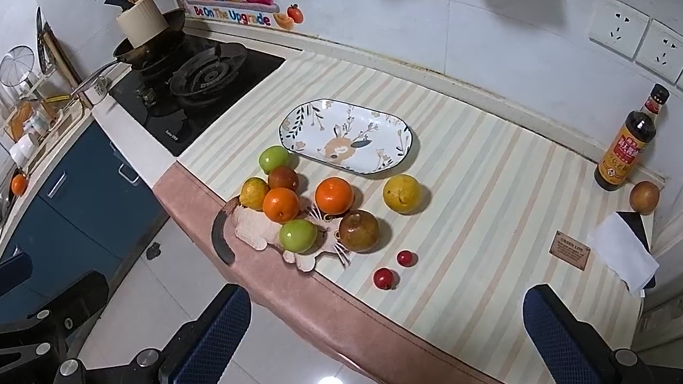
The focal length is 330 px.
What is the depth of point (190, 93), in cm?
72.6
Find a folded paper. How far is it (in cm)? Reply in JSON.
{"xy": [623, 251], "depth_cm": 47.1}
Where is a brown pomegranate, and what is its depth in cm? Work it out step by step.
Position in the image: (359, 231)
Edge pixels: (339, 226), (381, 237)
Size in the image = √((381 − 339)² + (237 − 226)²) = 43 px
Physical size ≈ 6.6 cm
Distance = focal length × physical size ÷ size in the image = 330 × 6.6 ÷ 43 = 50.7 cm
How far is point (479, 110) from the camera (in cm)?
68.8
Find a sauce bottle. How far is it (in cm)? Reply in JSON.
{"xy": [626, 145], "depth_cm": 46.4}
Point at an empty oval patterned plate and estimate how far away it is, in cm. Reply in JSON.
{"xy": [294, 121], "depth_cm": 66.9}
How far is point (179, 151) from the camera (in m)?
0.669
